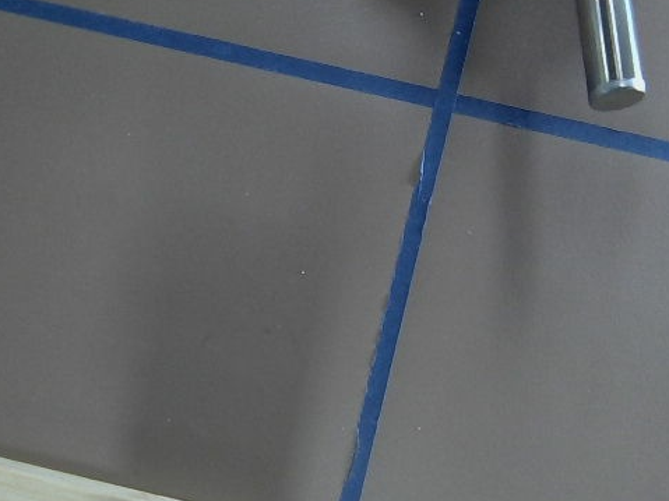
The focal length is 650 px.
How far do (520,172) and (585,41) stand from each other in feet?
0.360

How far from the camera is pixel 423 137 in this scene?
337 mm

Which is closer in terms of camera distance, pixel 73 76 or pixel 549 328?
pixel 549 328

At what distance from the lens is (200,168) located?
1.133 feet

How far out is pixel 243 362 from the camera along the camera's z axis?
1.108ft

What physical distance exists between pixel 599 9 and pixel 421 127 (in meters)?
0.123

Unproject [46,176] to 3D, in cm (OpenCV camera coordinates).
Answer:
(-15.2, -3.9, 35.1)

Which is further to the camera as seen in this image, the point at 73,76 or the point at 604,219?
the point at 73,76

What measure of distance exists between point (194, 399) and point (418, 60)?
0.212 m

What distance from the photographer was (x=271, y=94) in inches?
13.56

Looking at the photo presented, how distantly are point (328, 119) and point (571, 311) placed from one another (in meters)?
0.161

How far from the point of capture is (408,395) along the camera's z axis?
1.083 ft

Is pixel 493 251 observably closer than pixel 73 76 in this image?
Yes

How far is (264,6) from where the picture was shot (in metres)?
0.348

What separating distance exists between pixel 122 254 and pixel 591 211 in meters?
0.246

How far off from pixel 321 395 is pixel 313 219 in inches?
3.61

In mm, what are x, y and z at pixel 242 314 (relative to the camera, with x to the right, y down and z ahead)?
(-48, 34, 339)

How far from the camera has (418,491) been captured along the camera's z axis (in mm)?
327

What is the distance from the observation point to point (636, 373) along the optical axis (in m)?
0.322

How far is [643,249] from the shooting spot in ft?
1.068

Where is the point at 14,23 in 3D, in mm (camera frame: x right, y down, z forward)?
(-170, -121, 357)
